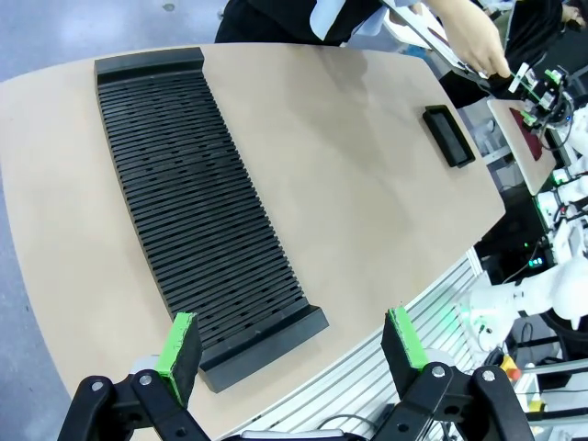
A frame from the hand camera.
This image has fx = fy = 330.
Could you estimate how far the spot at pixel (147, 201) is from the camera? Report lengths in centimeters.
The camera sees the spot at pixel (147, 201) at a depth of 38.6 cm.
I want the one farther from the camera, the spot at pixel (142, 333) or the spot at pixel (255, 277).
Of the pair the spot at pixel (142, 333) and the spot at pixel (255, 277), the one farther out is the spot at pixel (255, 277).
Is it the case that the spot at pixel (64, 96) is closer to the camera than the spot at pixel (284, 59)?
Yes.
Distance of the spot at pixel (184, 153) from the lens? Report lengths in centimeters.
The spot at pixel (184, 153) is at a depth of 42.9 cm.
The spot at pixel (179, 421) — depth? Report lengths in centimeters.
The distance from the camera to the spot at pixel (179, 421) is 7.8 cm.
Say how far the spot at pixel (255, 277) is from the spot at pixel (184, 153). Report lengths in centimeters.
The actual distance between the spot at pixel (255, 277) and the spot at pixel (184, 153) is close to 19.3 cm.
